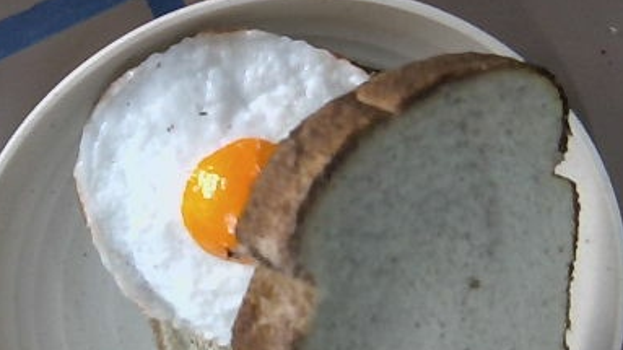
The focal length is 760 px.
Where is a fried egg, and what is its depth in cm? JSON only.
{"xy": [199, 179], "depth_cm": 20.3}
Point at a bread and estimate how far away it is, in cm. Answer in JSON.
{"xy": [441, 277], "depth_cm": 15.7}
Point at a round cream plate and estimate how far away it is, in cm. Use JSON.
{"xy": [20, 341], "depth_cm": 23.0}
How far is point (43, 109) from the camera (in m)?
0.197
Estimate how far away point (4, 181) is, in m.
0.204
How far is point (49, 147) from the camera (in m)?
0.212
